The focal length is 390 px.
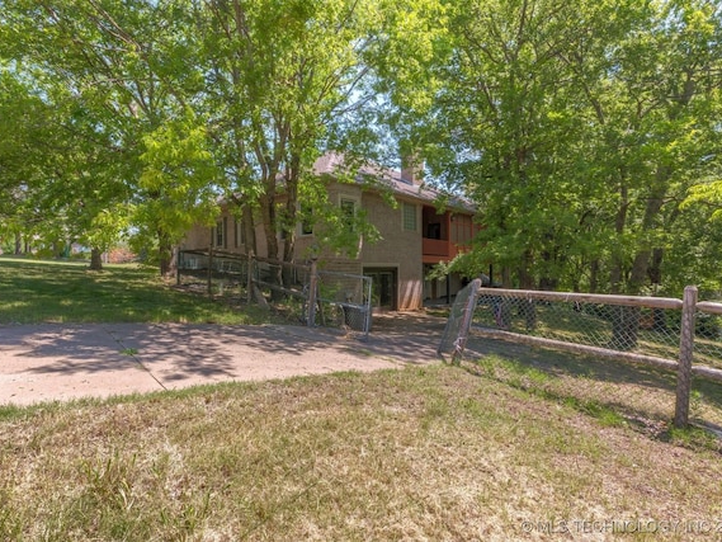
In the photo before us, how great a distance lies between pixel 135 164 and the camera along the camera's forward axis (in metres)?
7.79

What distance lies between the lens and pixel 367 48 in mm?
9700

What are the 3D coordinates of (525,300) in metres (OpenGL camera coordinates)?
(2.56, -0.46, -6.25)

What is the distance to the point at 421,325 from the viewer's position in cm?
1402

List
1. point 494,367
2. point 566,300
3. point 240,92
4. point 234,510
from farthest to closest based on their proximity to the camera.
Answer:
point 240,92 > point 494,367 > point 566,300 > point 234,510

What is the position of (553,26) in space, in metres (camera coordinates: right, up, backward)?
(5.50, 7.02, -11.50)

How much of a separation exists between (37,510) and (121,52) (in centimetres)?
981

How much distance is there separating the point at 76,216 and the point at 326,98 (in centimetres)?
638

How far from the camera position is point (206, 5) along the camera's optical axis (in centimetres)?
902

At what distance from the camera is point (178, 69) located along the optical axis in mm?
7884

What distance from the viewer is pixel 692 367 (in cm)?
423

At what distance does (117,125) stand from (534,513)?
444 inches

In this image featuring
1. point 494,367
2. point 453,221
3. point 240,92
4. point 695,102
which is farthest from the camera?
point 453,221

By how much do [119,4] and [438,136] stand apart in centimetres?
909

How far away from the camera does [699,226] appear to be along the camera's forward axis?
1566 cm

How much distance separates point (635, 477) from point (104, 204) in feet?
27.7

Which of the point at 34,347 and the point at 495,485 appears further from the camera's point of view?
the point at 34,347

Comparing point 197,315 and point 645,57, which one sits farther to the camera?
point 645,57

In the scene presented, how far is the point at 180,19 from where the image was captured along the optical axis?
941cm

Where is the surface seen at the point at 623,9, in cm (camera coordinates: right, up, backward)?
(672, 671, -1038)

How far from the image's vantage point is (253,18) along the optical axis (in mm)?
7735

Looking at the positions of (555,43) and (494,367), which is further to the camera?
(555,43)

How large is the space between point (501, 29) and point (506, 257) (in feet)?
25.0
